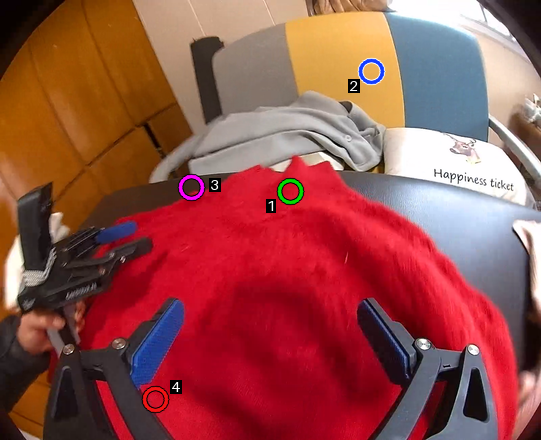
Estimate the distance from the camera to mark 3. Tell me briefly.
Maybe 38.9 cm.

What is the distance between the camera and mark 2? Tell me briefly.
Approximately 45.7 cm.

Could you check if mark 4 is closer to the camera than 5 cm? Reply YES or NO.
NO.

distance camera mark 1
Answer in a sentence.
That's 24.2 cm.

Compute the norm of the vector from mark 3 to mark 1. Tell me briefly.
About 23.9 cm apart.

